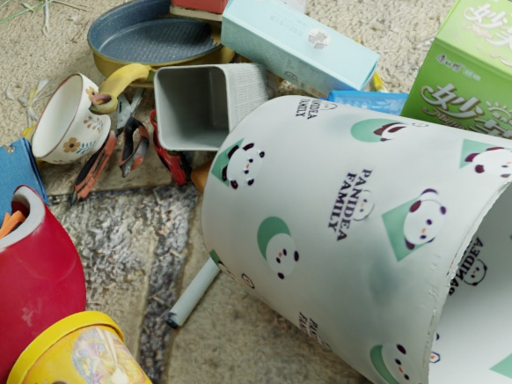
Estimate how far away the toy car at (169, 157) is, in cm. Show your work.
Endpoints: (149, 119), (190, 182)
Real span: about 8.7 cm
Apparent span = sqrt((190 - 149)^2 + (182 - 119)^2) = 75 px
Focal length: about 810 px
Depth = focal length * real span / apparent span = 810 * 8.7 / 75 = 94.0 cm
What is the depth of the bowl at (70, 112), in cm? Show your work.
Endpoints: (92, 80), (41, 161)
Real span: about 11.5 cm
Apparent span = sqrt((92 - 41)^2 + (161 - 80)^2) = 96 px
Depth = focal length * real span / apparent span = 810 * 11.5 / 96 = 97.0 cm
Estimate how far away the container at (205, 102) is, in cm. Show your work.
Endpoints: (155, 95), (270, 95)
Real span: about 12.8 cm
Apparent span = 270 - 155 = 115 px
Depth = focal length * real span / apparent span = 810 * 12.8 / 115 = 90.2 cm
